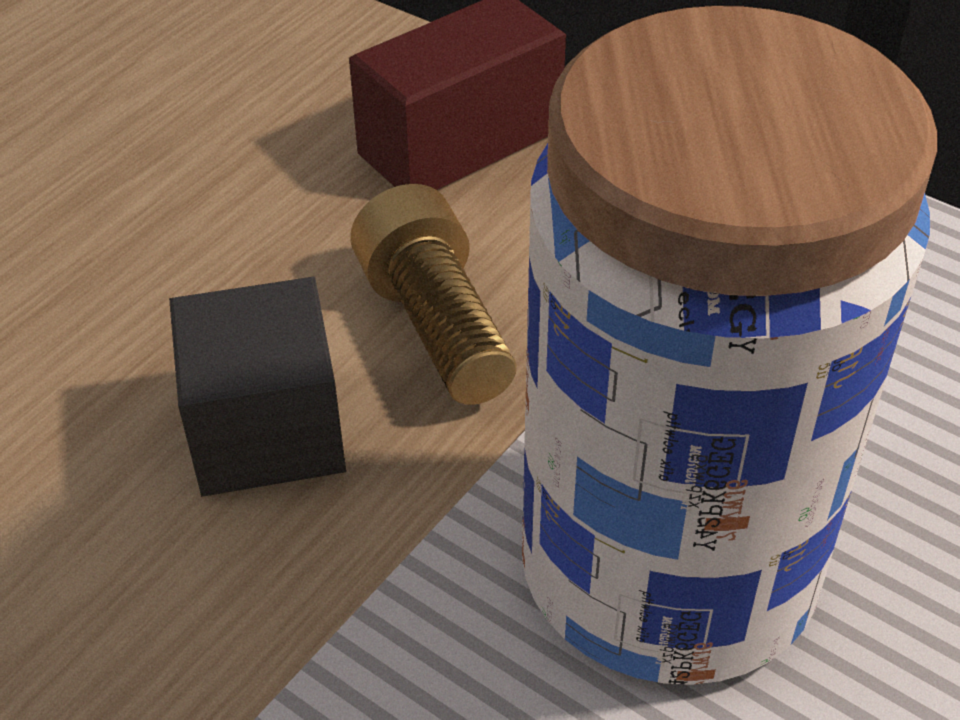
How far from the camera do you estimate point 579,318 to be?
24.3 cm

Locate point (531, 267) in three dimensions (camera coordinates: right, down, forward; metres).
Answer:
(0.010, -0.017, 0.260)

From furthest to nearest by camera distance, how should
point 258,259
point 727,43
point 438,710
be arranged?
1. point 258,259
2. point 438,710
3. point 727,43

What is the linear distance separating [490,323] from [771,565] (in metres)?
0.117

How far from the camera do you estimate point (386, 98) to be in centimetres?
41.4

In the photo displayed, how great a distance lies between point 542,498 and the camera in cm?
29.4

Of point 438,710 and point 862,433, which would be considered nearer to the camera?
point 862,433

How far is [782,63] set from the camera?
24.7 centimetres

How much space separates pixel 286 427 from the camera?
0.343m

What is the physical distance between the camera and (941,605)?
0.330 meters

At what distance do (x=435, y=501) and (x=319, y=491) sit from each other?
3.0 cm

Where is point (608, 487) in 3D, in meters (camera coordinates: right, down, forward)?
(0.025, 0.025, 0.268)

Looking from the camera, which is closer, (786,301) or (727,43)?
(786,301)

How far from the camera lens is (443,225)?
1.274 ft

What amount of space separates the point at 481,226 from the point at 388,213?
0.048 m

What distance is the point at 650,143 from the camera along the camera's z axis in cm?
23.1

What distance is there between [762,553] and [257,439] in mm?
132
